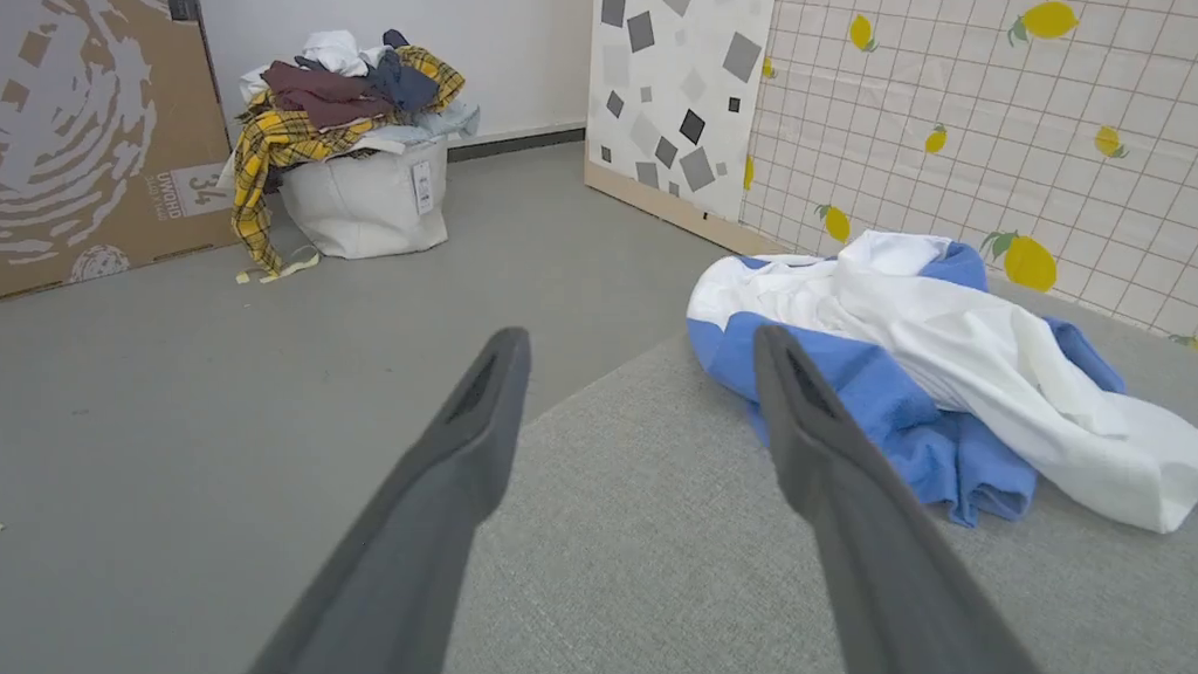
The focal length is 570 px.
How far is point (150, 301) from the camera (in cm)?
113.7
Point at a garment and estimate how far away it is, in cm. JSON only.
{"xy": [336, 98], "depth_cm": 108.7}
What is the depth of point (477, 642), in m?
0.24
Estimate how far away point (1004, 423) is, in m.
0.27
